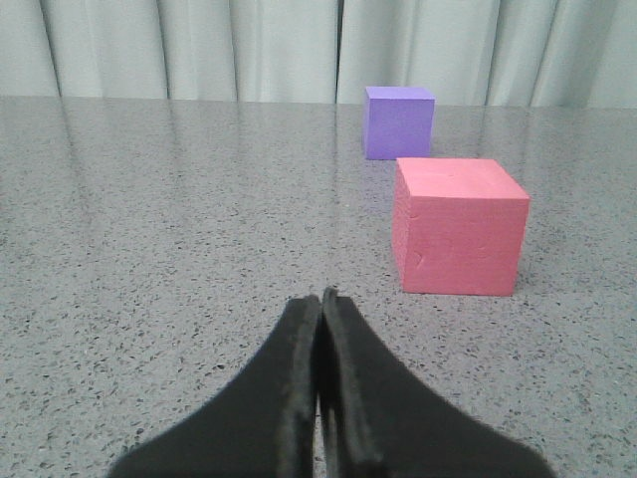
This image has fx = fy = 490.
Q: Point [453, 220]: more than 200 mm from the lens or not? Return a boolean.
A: true
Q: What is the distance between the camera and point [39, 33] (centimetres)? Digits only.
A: 63.1
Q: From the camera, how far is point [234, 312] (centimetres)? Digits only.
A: 25.6
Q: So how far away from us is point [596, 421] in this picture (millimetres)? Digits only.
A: 197
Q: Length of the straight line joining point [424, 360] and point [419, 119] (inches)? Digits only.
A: 10.9
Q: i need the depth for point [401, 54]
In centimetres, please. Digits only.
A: 66.8
